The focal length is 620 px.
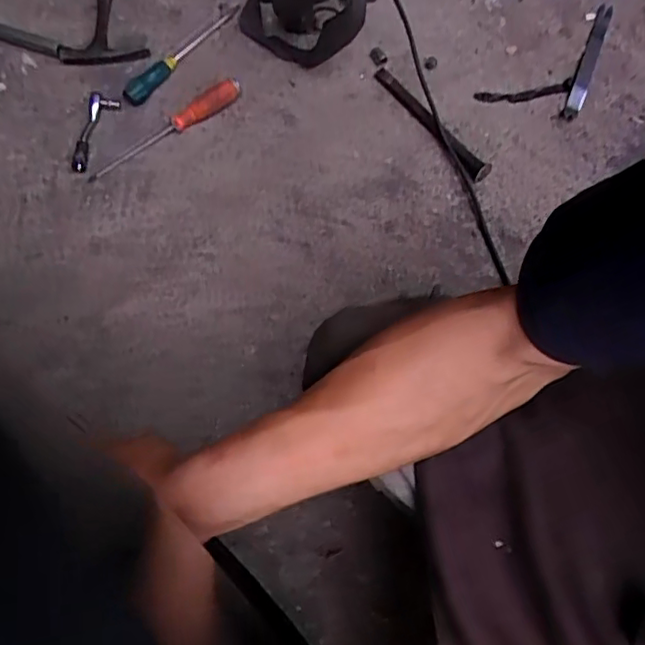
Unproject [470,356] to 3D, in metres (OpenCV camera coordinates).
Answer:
(0.091, 0.021, 0.377)

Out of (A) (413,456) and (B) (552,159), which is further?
(B) (552,159)

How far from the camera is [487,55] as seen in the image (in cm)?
92.8

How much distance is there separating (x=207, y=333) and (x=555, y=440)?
55.7 centimetres

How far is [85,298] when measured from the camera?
0.886 metres

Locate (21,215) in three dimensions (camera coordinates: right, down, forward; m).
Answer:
(-0.433, -0.155, 0.921)

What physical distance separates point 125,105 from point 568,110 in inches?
26.20

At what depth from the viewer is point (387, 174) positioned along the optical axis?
91.2 cm

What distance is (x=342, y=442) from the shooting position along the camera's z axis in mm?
395

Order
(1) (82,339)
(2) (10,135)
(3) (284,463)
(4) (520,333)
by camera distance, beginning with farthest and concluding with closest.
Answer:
(2) (10,135), (1) (82,339), (3) (284,463), (4) (520,333)

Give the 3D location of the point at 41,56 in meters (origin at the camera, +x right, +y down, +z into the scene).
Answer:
(-0.425, -0.404, 0.962)

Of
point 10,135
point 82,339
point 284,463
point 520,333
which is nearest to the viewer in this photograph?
point 520,333

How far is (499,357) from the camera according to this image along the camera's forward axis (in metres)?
0.373

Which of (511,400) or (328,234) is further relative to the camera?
(328,234)

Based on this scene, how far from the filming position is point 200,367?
0.849m

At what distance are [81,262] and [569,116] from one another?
0.747 m

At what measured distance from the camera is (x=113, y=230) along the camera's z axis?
921mm

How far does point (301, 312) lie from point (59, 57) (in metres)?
0.550

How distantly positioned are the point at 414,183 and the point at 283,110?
23.1 centimetres

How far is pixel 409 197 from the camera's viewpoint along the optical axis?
35.59 inches

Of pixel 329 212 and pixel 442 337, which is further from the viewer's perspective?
pixel 329 212

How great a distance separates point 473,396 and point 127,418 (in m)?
0.582

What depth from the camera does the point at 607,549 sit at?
0.411 metres
